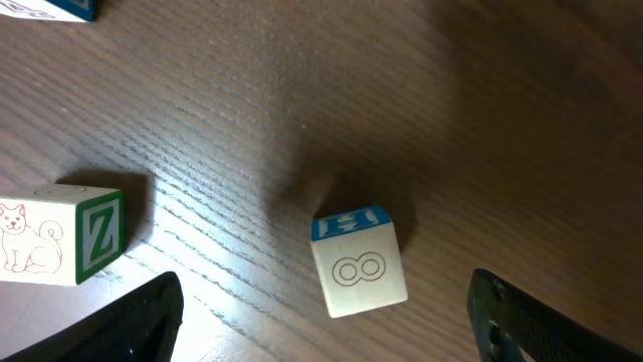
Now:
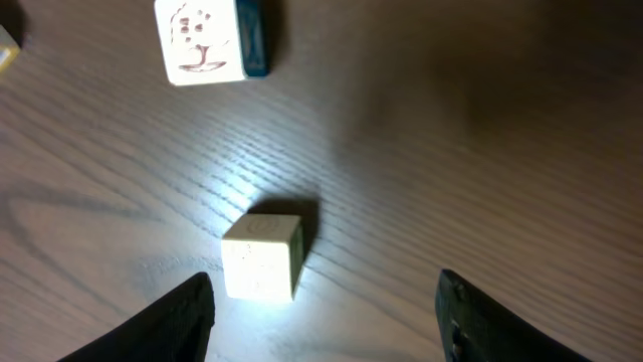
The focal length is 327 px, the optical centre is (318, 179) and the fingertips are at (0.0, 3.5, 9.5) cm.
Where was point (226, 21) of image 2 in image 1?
out of view
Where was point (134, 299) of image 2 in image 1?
out of view
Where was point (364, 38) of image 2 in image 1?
out of view
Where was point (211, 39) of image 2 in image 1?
out of view
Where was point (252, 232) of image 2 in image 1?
[39, 194]
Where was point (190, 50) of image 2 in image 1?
out of view
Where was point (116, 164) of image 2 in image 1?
out of view
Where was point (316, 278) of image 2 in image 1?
[137, 270]
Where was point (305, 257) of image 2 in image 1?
[126, 244]
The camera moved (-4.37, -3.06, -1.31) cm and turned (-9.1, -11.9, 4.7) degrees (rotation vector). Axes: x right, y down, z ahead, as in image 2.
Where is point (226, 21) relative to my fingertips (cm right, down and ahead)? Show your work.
In image 1: out of view, so can't triangulate
Estimated depth ≈ 11.5 cm
Right of the camera = (x - centre x) * depth / focal length = (226 - 318) * 11.5 / 327 = -3.2 cm
Down from the camera = (y - centre y) * depth / focal length = (21 - 179) * 11.5 / 327 = -5.6 cm
Offset = (right, down, depth) - fingertips = (-3.2, -5.6, 11.5) - (0.0, 3.5, 9.5) = (-3.2, -9.1, 2.0) cm
Between the fingers? no
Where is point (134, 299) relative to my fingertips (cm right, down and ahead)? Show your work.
In image 1: out of view, so can't triangulate
Estimated depth ≈ 19.5 cm
Right of the camera = (x - centre x) * depth / focal length = (134 - 318) * 19.5 / 327 = -11.0 cm
Down from the camera = (y - centre y) * depth / focal length = (299 - 179) * 19.5 / 327 = 7.2 cm
Offset = (right, down, depth) - fingertips = (-11.0, 7.2, 19.5) - (0.0, 3.5, 9.5) = (-11.0, 3.7, 10.0) cm
Between the fingers? no
